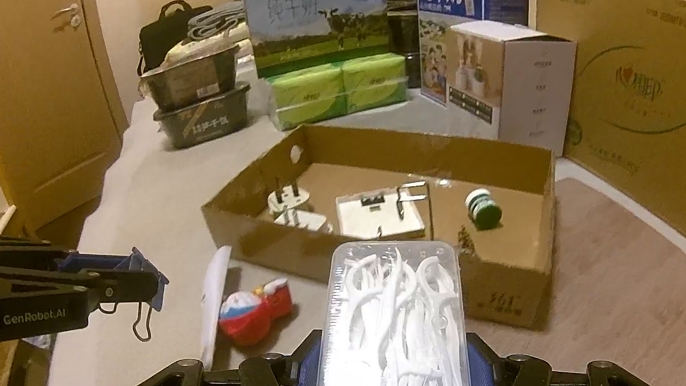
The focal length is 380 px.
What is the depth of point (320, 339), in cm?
12.6
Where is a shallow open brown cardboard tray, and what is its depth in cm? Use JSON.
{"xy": [507, 299], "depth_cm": 28.7}
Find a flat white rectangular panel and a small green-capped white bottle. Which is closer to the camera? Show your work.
Flat white rectangular panel: at (380, 215), depth ~ 42.6 cm
Small green-capped white bottle: at (483, 209), depth ~ 38.7 cm
Comparison: 38.7 < 42.6
Closer: small green-capped white bottle
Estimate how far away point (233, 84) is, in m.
0.666
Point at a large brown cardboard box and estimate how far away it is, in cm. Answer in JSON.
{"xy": [675, 101], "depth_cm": 32.0}
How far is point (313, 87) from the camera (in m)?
0.628
